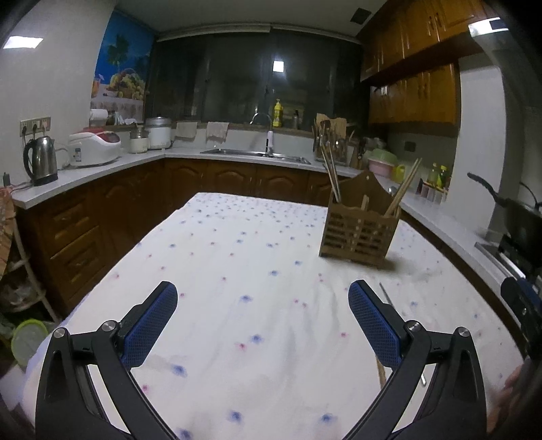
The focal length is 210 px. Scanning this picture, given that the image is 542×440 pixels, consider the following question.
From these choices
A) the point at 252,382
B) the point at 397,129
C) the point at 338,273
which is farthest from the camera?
the point at 397,129

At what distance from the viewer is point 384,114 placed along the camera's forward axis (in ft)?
4.457

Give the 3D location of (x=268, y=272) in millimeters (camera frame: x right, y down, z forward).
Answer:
(12, 85, 349)

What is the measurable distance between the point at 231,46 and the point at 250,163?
1.496 metres

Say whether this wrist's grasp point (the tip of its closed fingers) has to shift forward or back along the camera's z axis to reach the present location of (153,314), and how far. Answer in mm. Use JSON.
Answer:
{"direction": "back", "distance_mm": 51}

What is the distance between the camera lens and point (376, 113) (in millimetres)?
1481

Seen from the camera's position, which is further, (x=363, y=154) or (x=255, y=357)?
(x=363, y=154)

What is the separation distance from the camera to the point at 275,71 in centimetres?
170.5

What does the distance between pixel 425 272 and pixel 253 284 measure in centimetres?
39.7

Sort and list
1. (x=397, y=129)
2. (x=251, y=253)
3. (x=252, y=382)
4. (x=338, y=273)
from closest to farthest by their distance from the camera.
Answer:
(x=252, y=382)
(x=338, y=273)
(x=251, y=253)
(x=397, y=129)

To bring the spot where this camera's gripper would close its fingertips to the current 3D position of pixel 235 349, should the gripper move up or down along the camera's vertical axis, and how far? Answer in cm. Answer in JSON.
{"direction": "down", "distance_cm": 11.0}

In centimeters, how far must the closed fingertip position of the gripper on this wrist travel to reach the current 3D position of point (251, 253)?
27.0

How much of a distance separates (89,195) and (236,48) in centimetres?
199.4

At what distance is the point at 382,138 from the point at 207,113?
1.852 meters

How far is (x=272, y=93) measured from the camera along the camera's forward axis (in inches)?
70.50

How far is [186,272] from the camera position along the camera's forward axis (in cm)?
31.9

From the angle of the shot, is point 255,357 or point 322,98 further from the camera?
point 322,98

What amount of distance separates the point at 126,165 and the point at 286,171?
1.016m

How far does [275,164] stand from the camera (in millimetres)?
1344

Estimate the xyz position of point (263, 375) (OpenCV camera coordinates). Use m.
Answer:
(0.003, 0.160, 0.176)

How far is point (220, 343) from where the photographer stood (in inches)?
8.26

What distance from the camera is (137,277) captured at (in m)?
0.284

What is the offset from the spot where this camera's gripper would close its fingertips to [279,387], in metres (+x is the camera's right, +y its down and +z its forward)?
(0.019, 0.133, 0.033)

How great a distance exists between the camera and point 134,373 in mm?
144

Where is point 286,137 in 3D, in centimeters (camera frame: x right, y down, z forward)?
(23.0, -76.9, 176.9)

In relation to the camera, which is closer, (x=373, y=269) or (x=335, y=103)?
(x=373, y=269)

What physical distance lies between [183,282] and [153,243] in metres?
0.135
